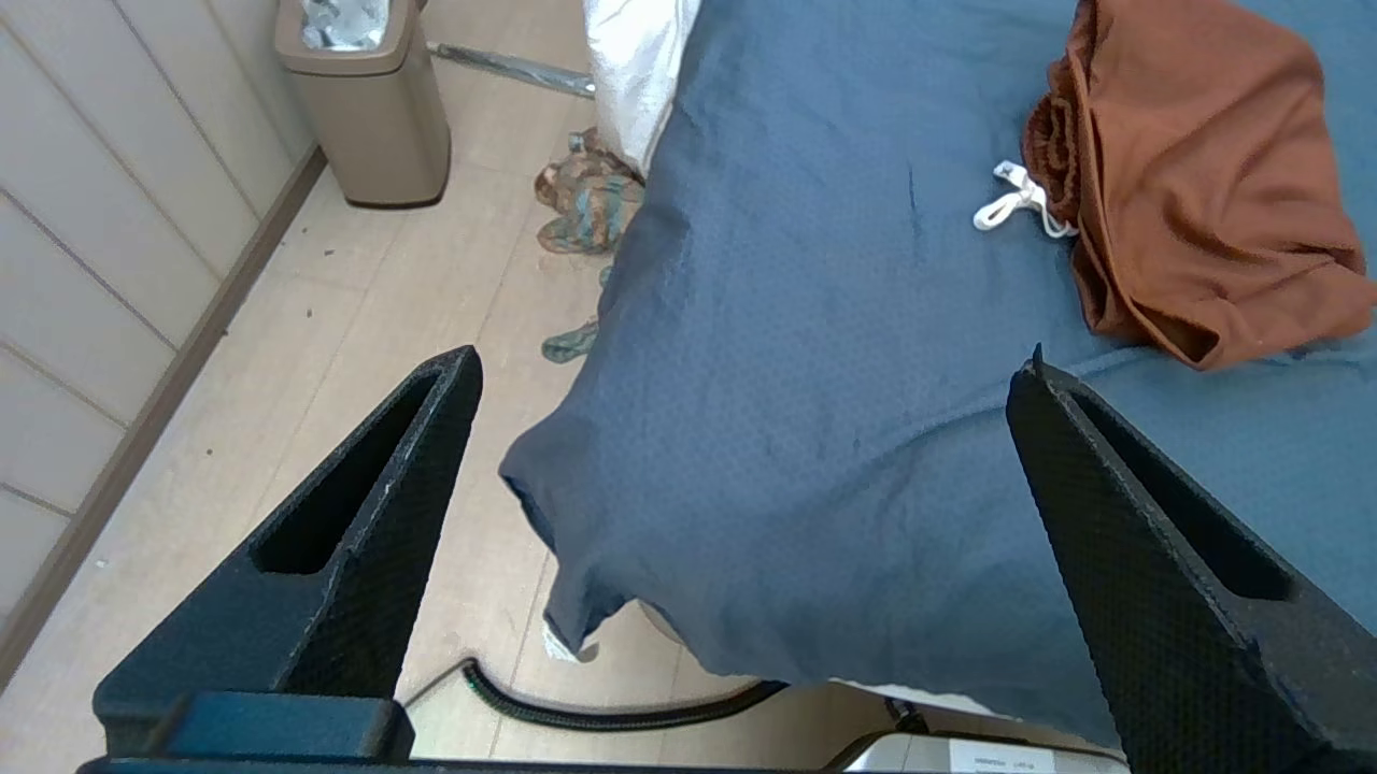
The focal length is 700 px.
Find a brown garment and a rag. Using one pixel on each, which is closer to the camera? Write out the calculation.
Brown garment: at (1194, 184), depth ~ 44.7 cm
Rag: at (591, 202), depth ~ 113.8 cm
Comparison: 44.7 < 113.8
Closer: brown garment
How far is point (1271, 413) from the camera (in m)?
0.417
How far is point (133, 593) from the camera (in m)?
0.775
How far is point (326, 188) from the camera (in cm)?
106.9
